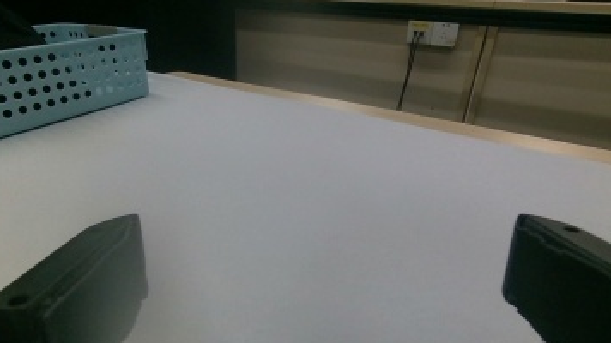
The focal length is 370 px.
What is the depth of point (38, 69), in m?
0.39
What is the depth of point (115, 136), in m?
0.39
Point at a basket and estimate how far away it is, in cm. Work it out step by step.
Pixel: (31, 74)
Edge pixels: (22, 48), (44, 123)
Span in pixels = sqrt((44 - 22)**2 + (123 - 48)**2) = 78 px
Physical span ~ 7.8 cm
Distance from the camera = focal length * physical span / span in pixels = 370 * 7.8 / 78 = 37.0 cm
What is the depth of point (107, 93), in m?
0.46
